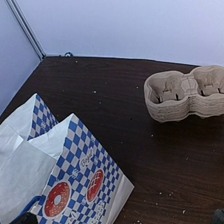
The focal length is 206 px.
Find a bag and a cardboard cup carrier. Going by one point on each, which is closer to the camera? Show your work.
Bag: at (77, 184), depth ~ 26.9 cm
Cardboard cup carrier: at (190, 91), depth ~ 44.8 cm
Comparison: 26.9 < 44.8
Answer: bag
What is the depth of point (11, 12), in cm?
72.0
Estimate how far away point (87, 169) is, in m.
0.284
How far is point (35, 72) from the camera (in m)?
0.830
